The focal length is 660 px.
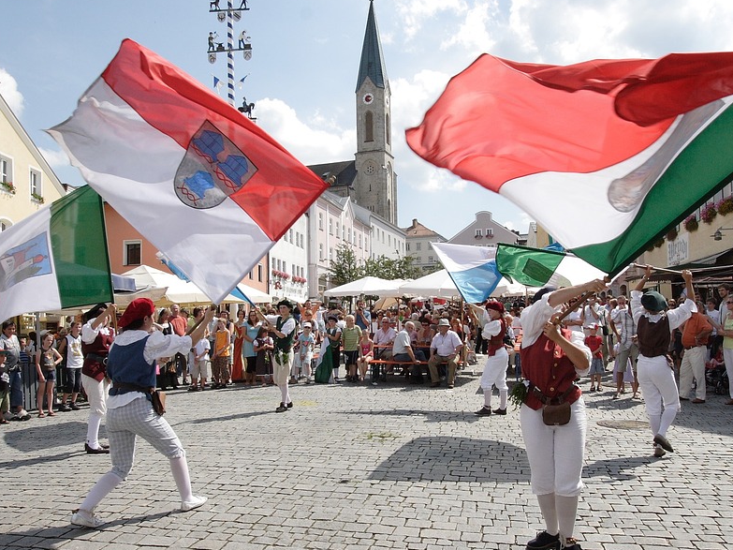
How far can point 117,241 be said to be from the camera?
39.6m

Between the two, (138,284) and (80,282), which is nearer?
(80,282)

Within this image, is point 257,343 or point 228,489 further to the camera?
point 257,343

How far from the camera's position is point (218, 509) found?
590 cm

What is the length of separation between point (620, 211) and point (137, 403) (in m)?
4.12

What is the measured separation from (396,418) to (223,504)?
5040 millimetres

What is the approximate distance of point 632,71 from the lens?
14.7ft

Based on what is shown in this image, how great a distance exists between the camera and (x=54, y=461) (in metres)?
8.30

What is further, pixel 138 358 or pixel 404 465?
pixel 404 465

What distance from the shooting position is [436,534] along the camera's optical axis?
502 centimetres

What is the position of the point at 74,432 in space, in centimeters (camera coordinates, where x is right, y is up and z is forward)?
(-464, -251, 1057)

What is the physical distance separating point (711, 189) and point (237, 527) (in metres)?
4.28

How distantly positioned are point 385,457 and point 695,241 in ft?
69.5

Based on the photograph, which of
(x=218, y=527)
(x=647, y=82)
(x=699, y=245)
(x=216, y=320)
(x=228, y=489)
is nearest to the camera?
(x=647, y=82)

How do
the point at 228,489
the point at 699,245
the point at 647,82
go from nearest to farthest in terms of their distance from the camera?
the point at 647,82 < the point at 228,489 < the point at 699,245

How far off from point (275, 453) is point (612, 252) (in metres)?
5.37

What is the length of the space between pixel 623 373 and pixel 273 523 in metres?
9.66

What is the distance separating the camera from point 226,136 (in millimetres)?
5984

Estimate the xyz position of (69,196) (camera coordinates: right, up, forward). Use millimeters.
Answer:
(-3230, 850, 7332)

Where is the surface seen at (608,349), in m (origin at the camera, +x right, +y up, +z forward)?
(5.86, -1.79, 15.68)

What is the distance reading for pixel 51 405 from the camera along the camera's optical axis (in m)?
12.7

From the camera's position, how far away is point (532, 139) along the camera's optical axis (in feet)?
15.8

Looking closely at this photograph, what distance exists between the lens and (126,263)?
40199 mm
